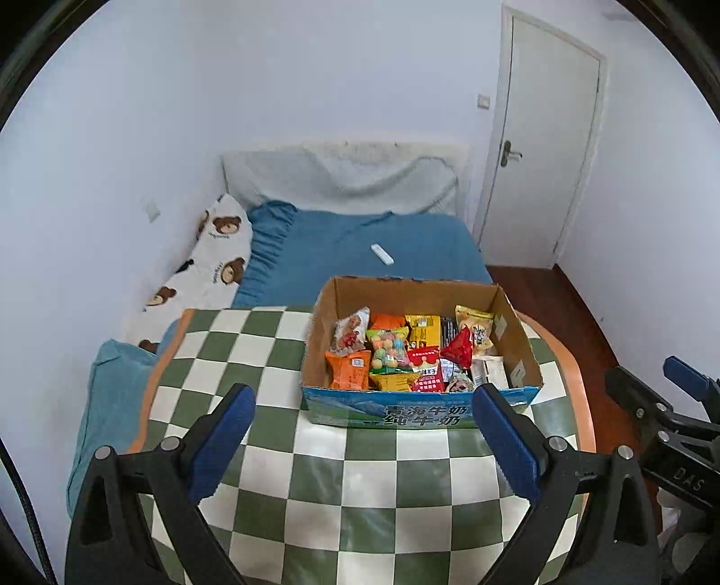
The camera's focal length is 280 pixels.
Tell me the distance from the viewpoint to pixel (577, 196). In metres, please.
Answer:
1.547
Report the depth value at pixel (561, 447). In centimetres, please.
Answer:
5.8
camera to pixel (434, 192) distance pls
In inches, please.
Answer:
64.0
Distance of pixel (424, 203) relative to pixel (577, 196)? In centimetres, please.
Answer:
131.7
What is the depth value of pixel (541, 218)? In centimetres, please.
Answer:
175.2
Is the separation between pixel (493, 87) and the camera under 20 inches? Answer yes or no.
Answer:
No.
